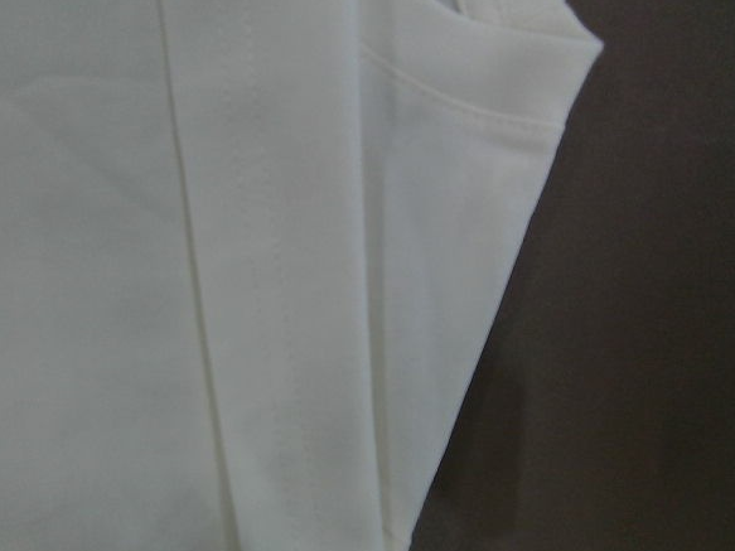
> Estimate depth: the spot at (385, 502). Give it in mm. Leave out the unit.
153
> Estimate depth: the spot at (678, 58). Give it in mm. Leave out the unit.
163
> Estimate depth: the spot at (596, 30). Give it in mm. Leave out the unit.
157
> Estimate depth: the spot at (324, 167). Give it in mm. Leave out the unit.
141
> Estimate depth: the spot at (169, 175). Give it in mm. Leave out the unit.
135
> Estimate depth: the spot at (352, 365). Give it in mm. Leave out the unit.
147
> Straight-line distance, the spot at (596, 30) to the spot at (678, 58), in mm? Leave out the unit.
26
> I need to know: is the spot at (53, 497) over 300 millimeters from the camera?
no
